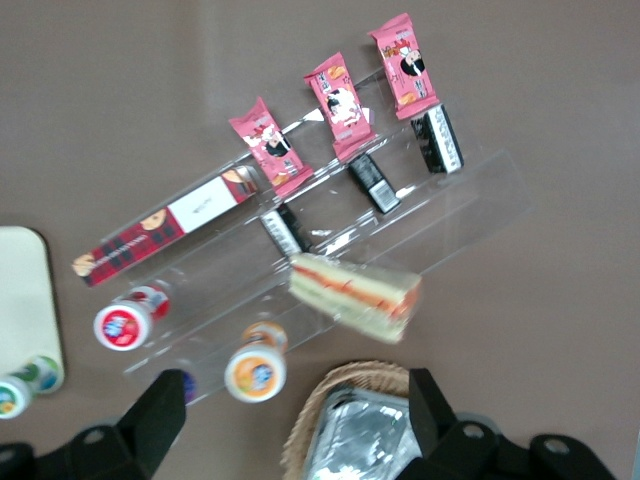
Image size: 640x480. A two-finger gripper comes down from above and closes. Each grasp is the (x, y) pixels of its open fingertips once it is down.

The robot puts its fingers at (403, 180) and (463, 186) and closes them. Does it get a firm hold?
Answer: No

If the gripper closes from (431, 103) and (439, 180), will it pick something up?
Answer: Yes

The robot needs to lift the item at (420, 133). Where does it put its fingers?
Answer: [[423, 106], [446, 177]]

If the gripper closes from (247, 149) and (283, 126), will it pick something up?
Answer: Yes

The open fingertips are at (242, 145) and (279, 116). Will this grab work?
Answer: Yes

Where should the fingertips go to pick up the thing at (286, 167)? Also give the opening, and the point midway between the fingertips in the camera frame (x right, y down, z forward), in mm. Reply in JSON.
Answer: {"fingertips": [[254, 163], [288, 131]], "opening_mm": 64, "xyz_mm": [-73, -128, 532]}

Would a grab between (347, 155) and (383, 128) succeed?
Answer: No

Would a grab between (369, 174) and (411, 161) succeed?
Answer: No

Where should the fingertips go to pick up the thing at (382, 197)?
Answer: [[352, 197], [388, 171]]

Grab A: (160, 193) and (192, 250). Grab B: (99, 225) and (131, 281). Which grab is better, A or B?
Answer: A

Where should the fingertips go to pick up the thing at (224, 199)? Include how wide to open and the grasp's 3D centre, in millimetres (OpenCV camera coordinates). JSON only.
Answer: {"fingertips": [[156, 206], [181, 247]], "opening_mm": 62, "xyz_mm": [-202, -17, 500]}

